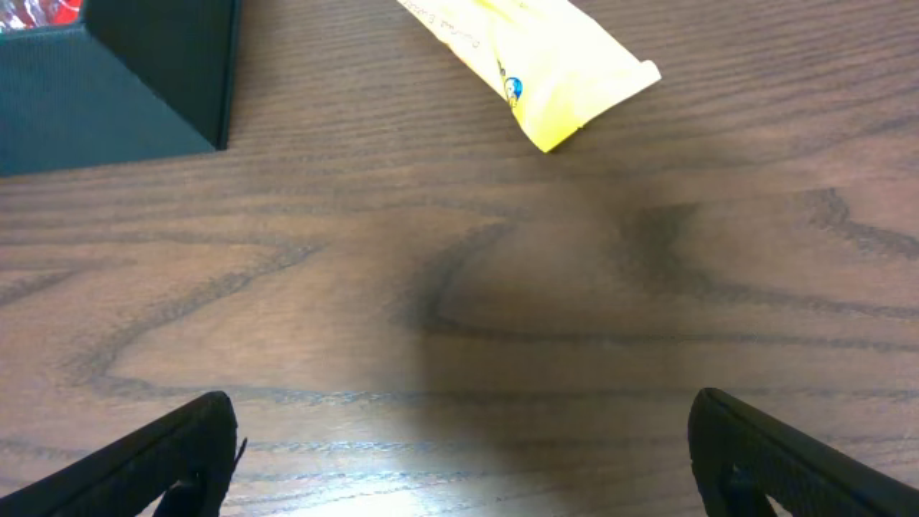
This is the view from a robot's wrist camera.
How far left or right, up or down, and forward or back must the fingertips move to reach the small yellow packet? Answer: Move the gripper 3.9 cm right, 6.4 cm up and 13.1 cm forward.
